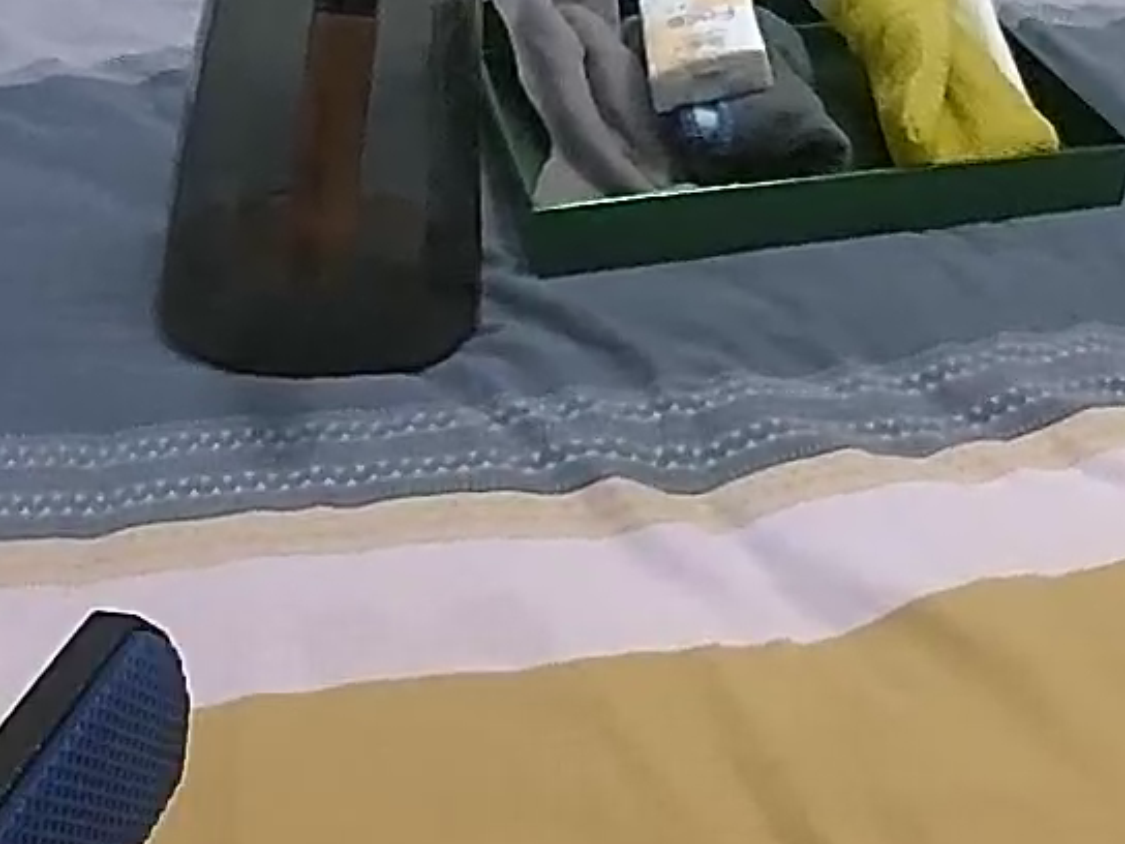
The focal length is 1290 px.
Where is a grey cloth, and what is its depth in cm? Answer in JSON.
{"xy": [772, 133], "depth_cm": 60.0}
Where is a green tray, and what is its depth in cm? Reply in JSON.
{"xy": [1082, 178], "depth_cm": 60.5}
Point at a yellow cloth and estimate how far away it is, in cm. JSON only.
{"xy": [946, 104], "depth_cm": 64.8}
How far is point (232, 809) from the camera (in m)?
0.31
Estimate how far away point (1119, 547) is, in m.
0.43
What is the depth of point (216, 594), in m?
0.37
